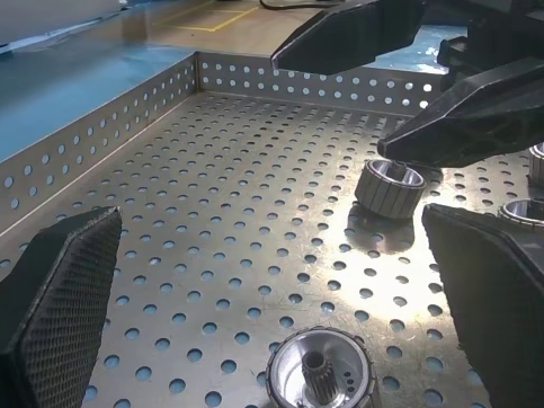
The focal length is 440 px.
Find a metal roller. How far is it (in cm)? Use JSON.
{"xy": [322, 391], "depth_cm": 14.4}
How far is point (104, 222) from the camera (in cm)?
9.1
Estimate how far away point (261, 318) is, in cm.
19.3
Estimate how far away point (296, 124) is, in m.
0.377
